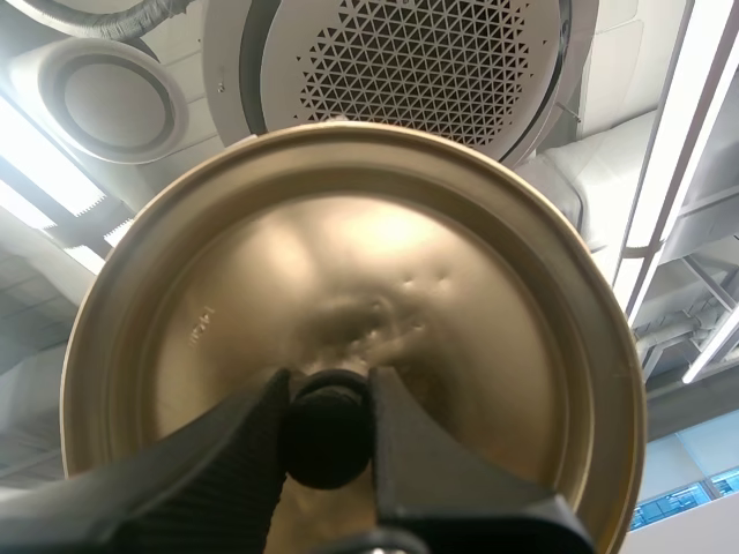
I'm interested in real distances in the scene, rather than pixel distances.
d(pixel (304,54), pixel (137,67)) - 20.8 inches
spatial distance pixel (188,40) to pixel (176,85) - 12.9 inches
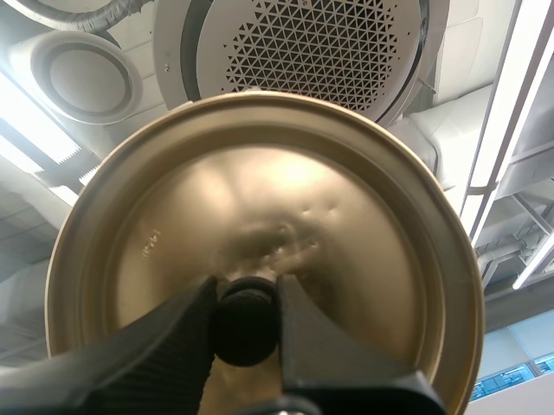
d(pixel (528,201), pixel (35,284)) - 141.1 inches
spatial distance pixel (497,36) to pixel (460,167) - 25.0 inches
